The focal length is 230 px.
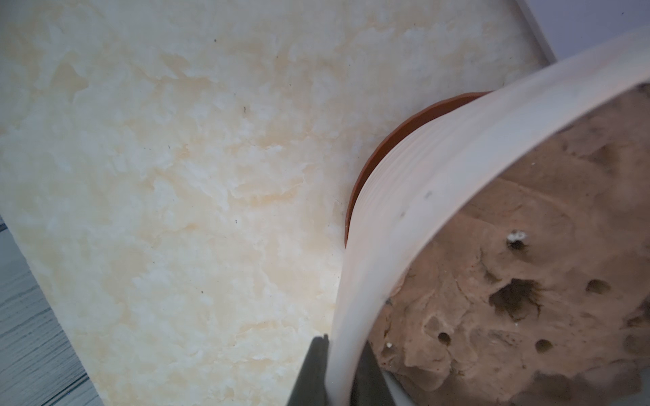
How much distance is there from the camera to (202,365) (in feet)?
0.955

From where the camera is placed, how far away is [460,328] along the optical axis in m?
0.112

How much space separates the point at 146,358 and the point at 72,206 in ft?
0.642

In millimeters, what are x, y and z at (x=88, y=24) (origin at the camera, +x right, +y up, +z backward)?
(-207, 149, -194)

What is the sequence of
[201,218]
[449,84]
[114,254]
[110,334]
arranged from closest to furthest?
[449,84], [201,218], [114,254], [110,334]

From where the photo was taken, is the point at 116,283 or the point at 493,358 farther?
the point at 116,283

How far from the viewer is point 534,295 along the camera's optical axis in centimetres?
10.2

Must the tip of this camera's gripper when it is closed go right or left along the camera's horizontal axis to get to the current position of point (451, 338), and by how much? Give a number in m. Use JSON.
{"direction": "right", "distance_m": 0.061}

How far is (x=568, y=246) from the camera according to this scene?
9.3cm

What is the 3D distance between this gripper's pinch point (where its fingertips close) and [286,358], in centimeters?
22.1

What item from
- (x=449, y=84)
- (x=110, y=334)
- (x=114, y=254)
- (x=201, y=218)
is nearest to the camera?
(x=449, y=84)

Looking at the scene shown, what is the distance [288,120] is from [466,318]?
18.5cm

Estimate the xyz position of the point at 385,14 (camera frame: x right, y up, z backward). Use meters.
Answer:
(0.042, 0.142, -0.175)

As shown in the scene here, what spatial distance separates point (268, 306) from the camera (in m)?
0.257

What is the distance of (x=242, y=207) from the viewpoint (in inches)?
8.94

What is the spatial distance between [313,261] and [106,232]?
0.748ft

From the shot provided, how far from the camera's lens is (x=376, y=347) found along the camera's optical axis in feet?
0.385

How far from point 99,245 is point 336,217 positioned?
267 millimetres

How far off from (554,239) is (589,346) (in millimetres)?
55

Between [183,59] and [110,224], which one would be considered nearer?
[183,59]

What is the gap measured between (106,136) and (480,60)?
0.338m

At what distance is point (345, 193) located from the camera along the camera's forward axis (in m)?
0.215

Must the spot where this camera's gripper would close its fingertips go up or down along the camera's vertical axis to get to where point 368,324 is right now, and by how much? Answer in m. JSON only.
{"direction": "up", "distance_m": 0.022}

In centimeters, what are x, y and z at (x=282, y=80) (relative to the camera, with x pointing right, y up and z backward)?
(-4.1, 10.4, -19.3)

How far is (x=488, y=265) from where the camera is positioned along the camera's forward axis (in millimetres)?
100

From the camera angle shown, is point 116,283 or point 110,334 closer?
point 116,283

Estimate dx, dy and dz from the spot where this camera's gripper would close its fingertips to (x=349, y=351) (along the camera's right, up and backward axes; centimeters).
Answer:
(0.5, 1.4, 3.2)
